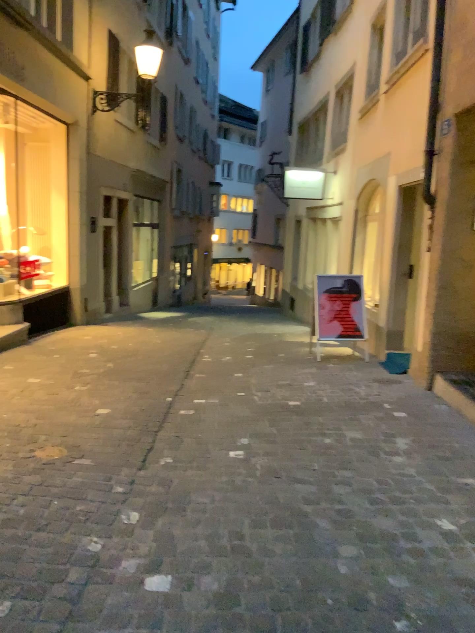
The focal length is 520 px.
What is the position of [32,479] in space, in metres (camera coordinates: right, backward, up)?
(-1.12, -2.87, -0.93)

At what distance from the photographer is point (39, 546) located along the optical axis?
7.46 feet

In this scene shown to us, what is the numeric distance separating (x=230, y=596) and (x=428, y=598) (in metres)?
0.77

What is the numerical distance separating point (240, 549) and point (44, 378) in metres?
3.21

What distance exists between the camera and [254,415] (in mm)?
4246

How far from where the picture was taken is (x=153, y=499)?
2.75 meters

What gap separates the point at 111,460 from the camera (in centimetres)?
321

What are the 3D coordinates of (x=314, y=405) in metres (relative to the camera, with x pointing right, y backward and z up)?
(0.67, -4.52, -0.83)

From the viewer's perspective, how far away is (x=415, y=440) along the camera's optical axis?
3723 mm

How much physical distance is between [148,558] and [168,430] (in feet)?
5.27

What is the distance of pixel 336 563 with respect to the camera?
224cm

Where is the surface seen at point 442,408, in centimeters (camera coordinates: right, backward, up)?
(174, -443, -83)

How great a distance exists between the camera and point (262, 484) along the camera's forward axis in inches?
117

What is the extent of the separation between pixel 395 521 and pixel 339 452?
2.93 ft

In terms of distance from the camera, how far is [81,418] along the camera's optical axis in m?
3.94

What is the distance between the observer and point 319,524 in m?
2.56
